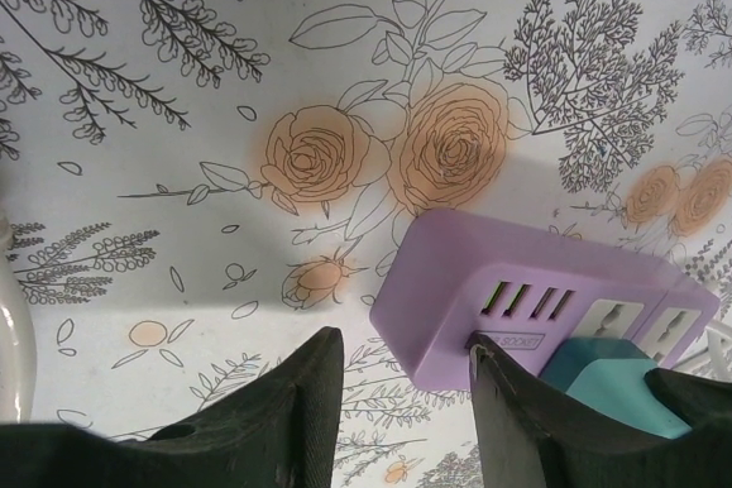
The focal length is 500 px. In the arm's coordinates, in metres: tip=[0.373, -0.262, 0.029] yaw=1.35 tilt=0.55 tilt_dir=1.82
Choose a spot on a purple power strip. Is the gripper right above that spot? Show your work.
Purple power strip: pixel (443, 264)
Spot straight below the gripper: (403, 340)
Gap right in the image: about 0.012 m
Gap up in the image: about 0.025 m
Image right, in the arm's axes = (cos(yaw), sin(yaw)) = (cos(1.35), sin(1.35)) = (0.219, 0.976)
Image up, in the arm's axes = (-sin(yaw), cos(yaw)) = (-0.976, 0.219)
Move = gap right * image right + gap up * image up = 0.012 * (0.219, 0.976) + 0.025 * (-0.976, 0.219) = (-0.022, 0.017) m
Goal = tip + move = (0.373, -0.262) + (-0.022, 0.017) = (0.351, -0.245) m
Distance to move = sqrt((-0.022)^2 + 0.017^2) = 0.028 m
Lined up (within 0.02 m)? 0.028 >= 0.02, so no
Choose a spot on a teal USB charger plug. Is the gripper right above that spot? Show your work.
Teal USB charger plug: pixel (607, 372)
Spot straight below the gripper: (403, 340)
Gap right in the image: about 0.058 m
Gap up in the image: about -0.016 m
Image right, in the arm's axes = (cos(yaw), sin(yaw)) = (cos(1.35), sin(1.35)) = (0.219, 0.976)
Image up, in the arm's axes = (-sin(yaw), cos(yaw)) = (-0.976, 0.219)
Move = gap right * image right + gap up * image up = 0.058 * (0.219, 0.976) + (-0.016) * (-0.976, 0.219) = (0.028, 0.053) m
Goal = tip + move = (0.373, -0.262) + (0.028, 0.053) = (0.401, -0.209) m
Distance to move = sqrt(0.028^2 + 0.053^2) = 0.060 m
Lined up (within 0.02 m)? 0.060 >= 0.02, so no
